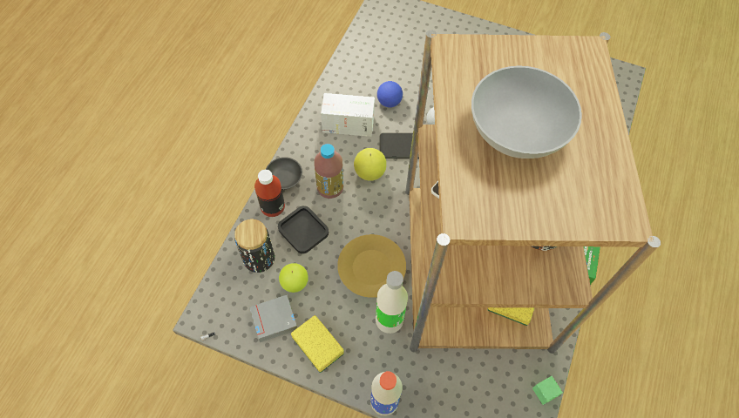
Q: Distance between the bottle @ (x=385, y=393) and the cube @ (x=547, y=390) please
Options: 0.35 m | 0.57 m | 0.21 m | 0.13 m
A: 0.35 m
Q: Which is the far one, the box @ (x=273, y=318) or point (x=135, y=43)?
Options: point (x=135, y=43) | the box @ (x=273, y=318)
A: point (x=135, y=43)
Q: Guess how far point (x=72, y=138) is from the lens.
Options: 4.91 m | 1.23 m | 2.45 m
A: 2.45 m
Q: Depth estimate for the bottle @ (x=385, y=393), please.
Options: 1.12 m | 0.63 m
A: 1.12 m
Q: Of the two, point (x=163, y=50) and the cube @ (x=547, y=390), which is closest to the camera?
Options: the cube @ (x=547, y=390) | point (x=163, y=50)
A: the cube @ (x=547, y=390)
Q: Tell me the distance from the viewpoint to point (x=677, y=109).
Options: 1.60 m | 2.57 m
A: 2.57 m
